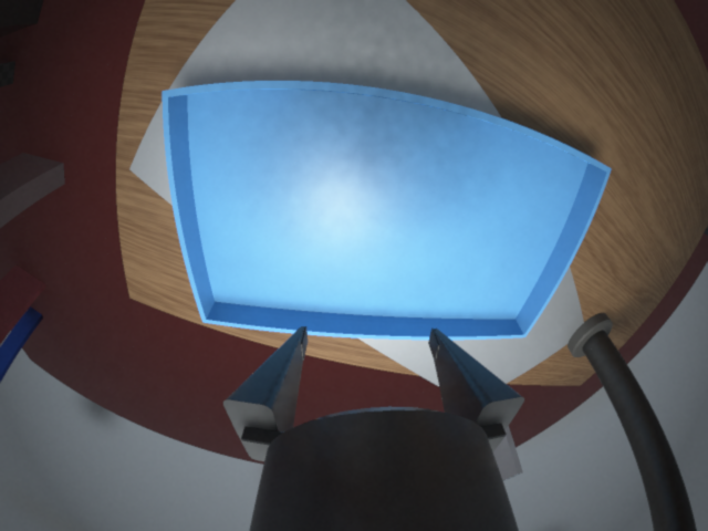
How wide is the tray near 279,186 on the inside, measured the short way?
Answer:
About 20 centimeters.
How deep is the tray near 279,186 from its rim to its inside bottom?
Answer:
About 3 centimeters.
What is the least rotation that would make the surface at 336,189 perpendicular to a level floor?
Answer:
About 90°.
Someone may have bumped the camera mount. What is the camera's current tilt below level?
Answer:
About 55°.
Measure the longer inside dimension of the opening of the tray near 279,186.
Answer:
About 34 centimeters.
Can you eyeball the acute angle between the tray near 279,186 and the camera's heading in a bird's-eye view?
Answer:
About 81°.
